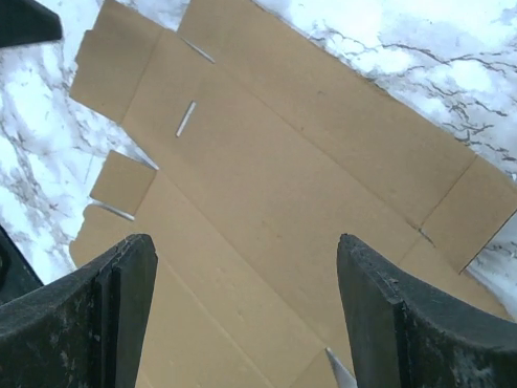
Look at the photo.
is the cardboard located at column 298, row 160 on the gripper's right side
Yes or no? yes
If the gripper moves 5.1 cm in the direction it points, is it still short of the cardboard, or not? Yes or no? yes
